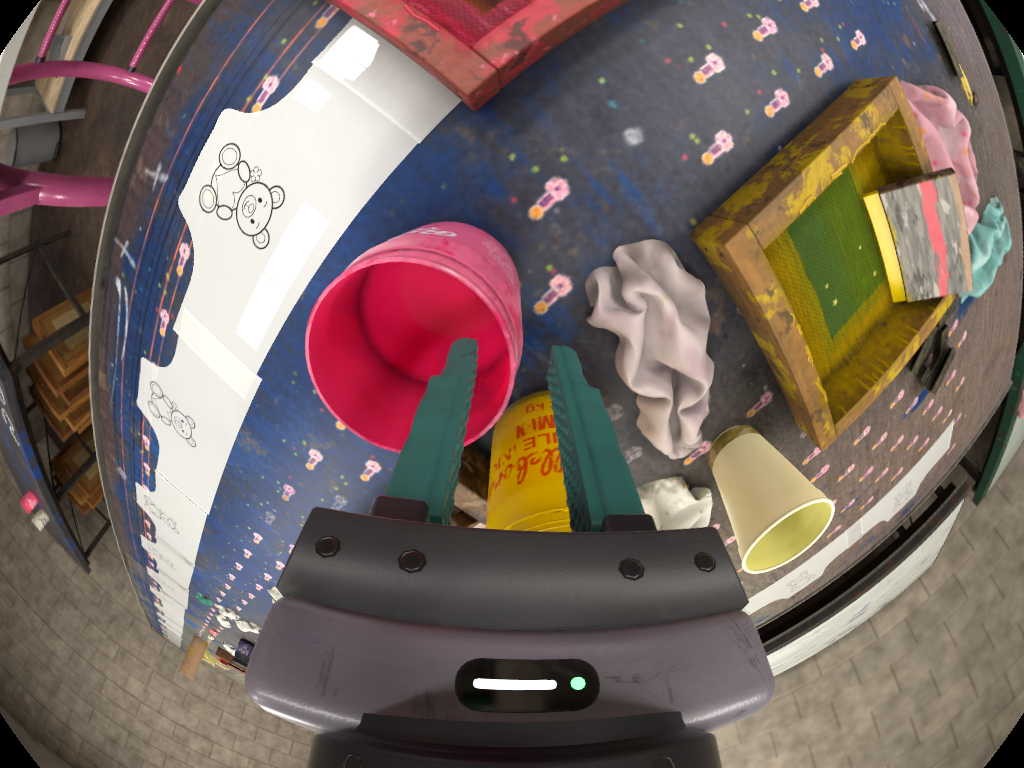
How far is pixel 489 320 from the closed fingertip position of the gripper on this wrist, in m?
0.06

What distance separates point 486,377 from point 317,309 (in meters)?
0.12

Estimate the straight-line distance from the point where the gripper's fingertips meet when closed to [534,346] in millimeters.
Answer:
121

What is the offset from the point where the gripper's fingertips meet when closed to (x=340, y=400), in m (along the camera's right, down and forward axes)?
(-0.088, 0.020, 0.004)

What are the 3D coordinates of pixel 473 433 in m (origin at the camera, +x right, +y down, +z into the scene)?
(-0.018, 0.024, 0.173)

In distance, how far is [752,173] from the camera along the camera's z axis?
0.21 meters

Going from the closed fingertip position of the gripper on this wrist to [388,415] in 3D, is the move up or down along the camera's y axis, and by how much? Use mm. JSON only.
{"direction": "down", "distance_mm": 29}

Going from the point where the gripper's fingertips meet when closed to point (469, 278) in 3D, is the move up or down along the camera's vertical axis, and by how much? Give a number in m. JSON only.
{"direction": "up", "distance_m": 0.029}

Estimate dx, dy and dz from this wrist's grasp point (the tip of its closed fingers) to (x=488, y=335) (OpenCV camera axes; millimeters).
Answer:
(-15, -18, 57)

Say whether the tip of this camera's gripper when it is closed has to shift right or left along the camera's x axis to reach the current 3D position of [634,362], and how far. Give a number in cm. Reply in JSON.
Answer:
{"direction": "right", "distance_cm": 8.9}

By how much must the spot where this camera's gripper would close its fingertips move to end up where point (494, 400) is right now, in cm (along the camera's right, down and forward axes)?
(-0.9, 2.0, 1.2)

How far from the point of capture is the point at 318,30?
0.505ft

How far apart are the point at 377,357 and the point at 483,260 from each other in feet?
0.36

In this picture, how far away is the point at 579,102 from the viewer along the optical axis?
19.5 centimetres

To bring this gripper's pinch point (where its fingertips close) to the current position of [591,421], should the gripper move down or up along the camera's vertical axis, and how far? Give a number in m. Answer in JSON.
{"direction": "down", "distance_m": 0.023}

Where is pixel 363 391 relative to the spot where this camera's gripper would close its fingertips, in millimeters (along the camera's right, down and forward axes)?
(-86, 16, 31)

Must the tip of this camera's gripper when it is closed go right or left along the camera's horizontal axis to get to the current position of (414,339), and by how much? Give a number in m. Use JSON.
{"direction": "left", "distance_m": 0.063}

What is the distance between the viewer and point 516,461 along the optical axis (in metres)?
0.24

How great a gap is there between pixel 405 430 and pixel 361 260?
0.09 meters

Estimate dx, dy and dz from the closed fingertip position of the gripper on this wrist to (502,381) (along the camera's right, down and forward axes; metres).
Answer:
(-0.006, 0.010, 0.033)
